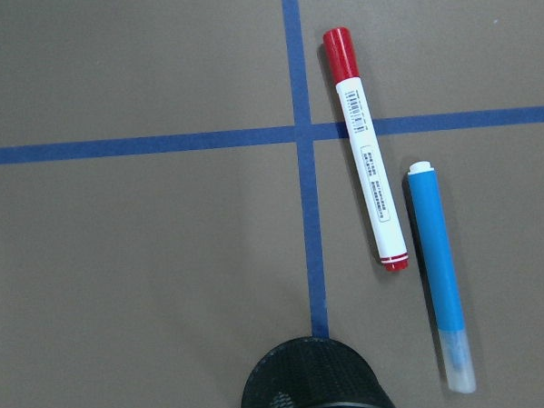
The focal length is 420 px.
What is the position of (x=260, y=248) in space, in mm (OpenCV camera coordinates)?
(-7, 26, 247)

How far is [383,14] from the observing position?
0.836ft

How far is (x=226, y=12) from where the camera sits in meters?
0.252

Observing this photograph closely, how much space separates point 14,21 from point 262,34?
5.84 inches

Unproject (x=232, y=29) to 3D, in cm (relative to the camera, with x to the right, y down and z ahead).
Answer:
(-2.4, -10.5, 25.2)

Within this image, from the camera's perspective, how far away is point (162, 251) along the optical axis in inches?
9.66

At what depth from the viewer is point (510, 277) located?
25.2 cm

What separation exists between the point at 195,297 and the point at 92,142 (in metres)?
0.110

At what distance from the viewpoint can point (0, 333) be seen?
24.1cm

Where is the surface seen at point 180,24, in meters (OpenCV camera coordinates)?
(-0.055, -0.108, 0.251)

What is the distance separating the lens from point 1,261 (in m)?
0.242

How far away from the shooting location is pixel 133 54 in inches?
9.81

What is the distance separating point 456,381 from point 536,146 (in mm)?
148

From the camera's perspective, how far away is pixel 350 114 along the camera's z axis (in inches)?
9.42

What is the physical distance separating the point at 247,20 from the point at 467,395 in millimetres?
260

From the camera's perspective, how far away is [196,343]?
244mm

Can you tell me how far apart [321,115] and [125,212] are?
0.129 metres

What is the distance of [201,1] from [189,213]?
5.03 inches
